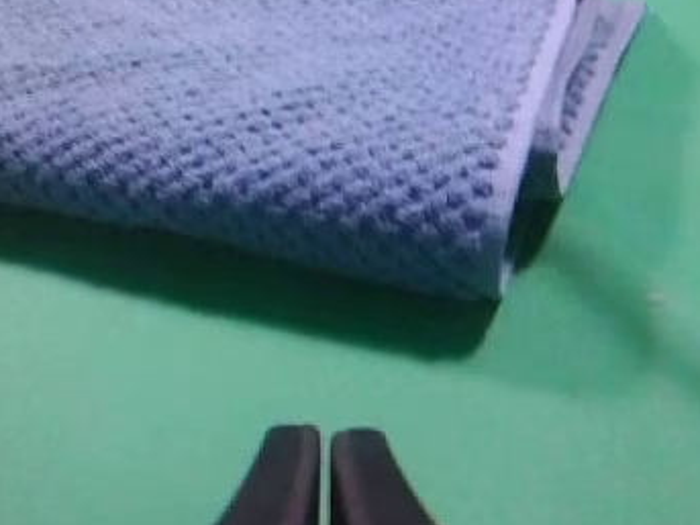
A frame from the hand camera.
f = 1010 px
What is the depth value of the spot at [554, 43], in cm? Roughly is fine.
34 centimeters.
I want to know how far the spot at [682, 362] is from the camera. In cm, please. Roughly is fine.
29 centimeters.
Measure the straight-line distance from the spot at [664, 274] to the spot at [41, 479]. In cm, please. Roughly is fine.
19 centimeters.
Can you tell how far the spot at [33, 372] is from the camera, in cm? Roughly is fine.
30 centimeters.
What's the distance from my viewpoint to the spot at [552, 487], in cm? Roughly is fine.
26 centimeters.
The spot at [41, 479] — depth, in cm? Roughly is fine.
27 centimeters.
If I'm looking through this camera, how far away is the spot at [664, 274], in cm? Roughly is fine.
31 centimeters.
